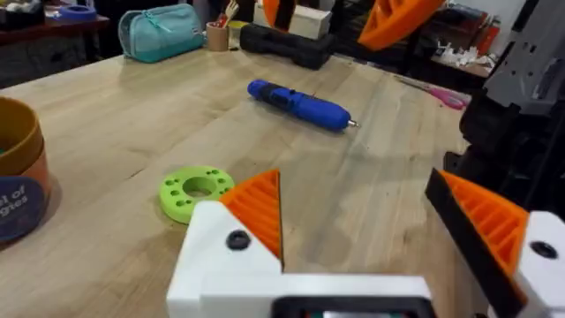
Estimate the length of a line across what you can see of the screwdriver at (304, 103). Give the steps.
True size ≈ 4.3 cm
Endpoints: (300, 117), (307, 95)
Size in pixels = sqrt((307 - 300)^2 + (117 - 95)^2) = 23 px
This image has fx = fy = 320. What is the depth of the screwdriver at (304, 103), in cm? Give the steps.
Distance from the camera = focal length * true size / size in pixels = 320 * 4.3 / 23 = 59.8 cm
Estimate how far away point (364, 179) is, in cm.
48.3
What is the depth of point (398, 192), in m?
0.473
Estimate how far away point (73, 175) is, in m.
0.396
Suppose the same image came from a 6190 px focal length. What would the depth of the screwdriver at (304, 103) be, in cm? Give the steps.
Distance from the camera = focal length * true size / size in pixels = 6190 * 4.3 / 23 = 1157.3 cm
